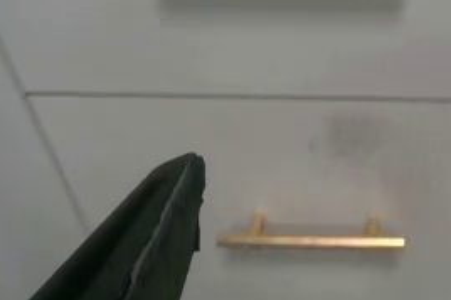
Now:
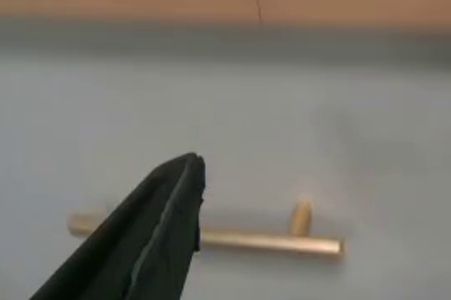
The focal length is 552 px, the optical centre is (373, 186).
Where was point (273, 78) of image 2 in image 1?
out of view
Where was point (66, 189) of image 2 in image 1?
out of view
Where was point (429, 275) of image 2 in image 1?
out of view
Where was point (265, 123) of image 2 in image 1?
out of view
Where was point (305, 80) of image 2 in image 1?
out of view
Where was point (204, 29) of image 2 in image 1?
out of view
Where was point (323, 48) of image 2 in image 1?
out of view
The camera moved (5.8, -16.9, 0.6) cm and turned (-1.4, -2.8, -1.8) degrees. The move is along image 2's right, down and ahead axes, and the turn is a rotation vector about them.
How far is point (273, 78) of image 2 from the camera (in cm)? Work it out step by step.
In image 1: out of view, so can't triangulate
Depth by eye ≈ 27.0 cm
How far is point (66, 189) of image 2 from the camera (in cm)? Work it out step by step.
In image 1: out of view, so can't triangulate
Depth by eye ≈ 34.4 cm
